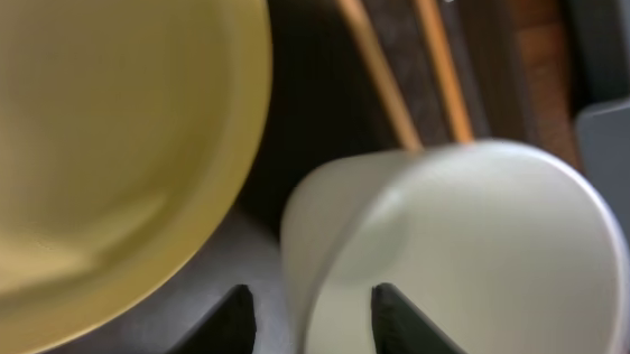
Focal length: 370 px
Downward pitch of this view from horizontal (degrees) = 70
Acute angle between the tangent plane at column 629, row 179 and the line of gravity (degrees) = 1
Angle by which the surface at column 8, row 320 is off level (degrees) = 54
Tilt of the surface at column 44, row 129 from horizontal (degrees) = 2
